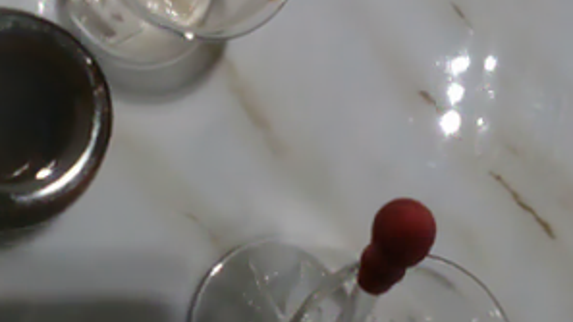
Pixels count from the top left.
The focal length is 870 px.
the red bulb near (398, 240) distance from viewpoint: 7.5 inches
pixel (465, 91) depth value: 13.5 inches
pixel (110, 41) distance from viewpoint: 11.3 inches
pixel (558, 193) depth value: 14.2 inches
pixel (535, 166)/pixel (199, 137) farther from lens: pixel (535, 166)
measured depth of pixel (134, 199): 11.5 inches
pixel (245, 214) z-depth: 12.2 inches
